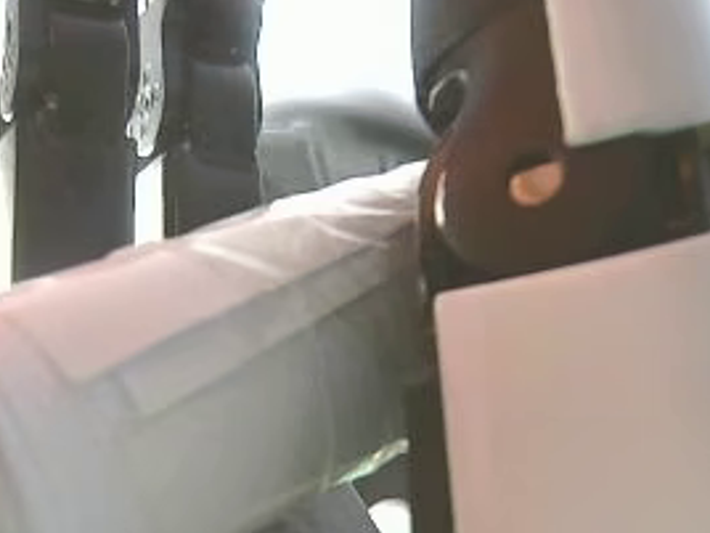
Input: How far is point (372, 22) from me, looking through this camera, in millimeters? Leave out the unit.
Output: 290
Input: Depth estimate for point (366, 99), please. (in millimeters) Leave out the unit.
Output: 334
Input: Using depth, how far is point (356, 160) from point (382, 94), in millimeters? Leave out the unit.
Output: 39
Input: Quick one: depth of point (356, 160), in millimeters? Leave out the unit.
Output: 360
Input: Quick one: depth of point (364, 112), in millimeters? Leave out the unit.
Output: 342
